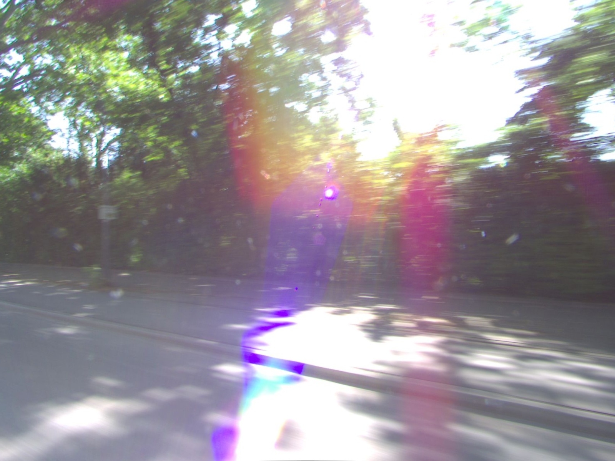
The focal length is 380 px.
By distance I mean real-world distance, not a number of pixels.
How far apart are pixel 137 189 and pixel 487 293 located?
44.2 ft

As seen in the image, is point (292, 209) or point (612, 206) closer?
point (612, 206)

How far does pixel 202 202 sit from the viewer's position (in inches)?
559

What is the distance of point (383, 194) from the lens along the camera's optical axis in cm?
1128

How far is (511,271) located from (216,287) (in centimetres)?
814

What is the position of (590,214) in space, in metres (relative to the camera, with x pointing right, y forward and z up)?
(5.92, 7.93, 0.31)

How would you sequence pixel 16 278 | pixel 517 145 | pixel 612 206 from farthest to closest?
pixel 16 278, pixel 517 145, pixel 612 206

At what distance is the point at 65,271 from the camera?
17.4 m

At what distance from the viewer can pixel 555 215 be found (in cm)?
817

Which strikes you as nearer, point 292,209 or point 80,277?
point 292,209

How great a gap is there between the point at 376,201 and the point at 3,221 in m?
23.9

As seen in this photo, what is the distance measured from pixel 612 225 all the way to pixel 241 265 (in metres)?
10.1

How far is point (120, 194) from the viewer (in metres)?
16.0

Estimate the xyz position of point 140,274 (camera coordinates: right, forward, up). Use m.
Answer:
(-7.02, 15.75, -1.76)

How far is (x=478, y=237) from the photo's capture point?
888cm

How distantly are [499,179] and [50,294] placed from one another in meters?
12.3

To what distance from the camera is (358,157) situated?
17.3 metres

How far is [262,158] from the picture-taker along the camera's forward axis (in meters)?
12.4

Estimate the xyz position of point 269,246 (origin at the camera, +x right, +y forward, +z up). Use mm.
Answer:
(-1244, 12208, -485)

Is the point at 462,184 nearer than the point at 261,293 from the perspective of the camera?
Yes

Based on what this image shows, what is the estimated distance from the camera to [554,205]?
26.7 ft

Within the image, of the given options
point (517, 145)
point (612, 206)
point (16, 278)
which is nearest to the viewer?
point (612, 206)

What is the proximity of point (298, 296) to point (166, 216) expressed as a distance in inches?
293
